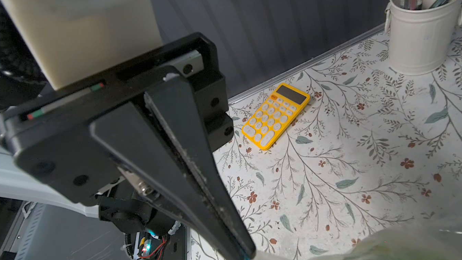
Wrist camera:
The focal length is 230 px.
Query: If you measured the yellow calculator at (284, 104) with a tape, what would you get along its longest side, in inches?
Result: about 5.4 inches
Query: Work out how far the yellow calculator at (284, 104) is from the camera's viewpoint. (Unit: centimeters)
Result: about 46.9 centimeters
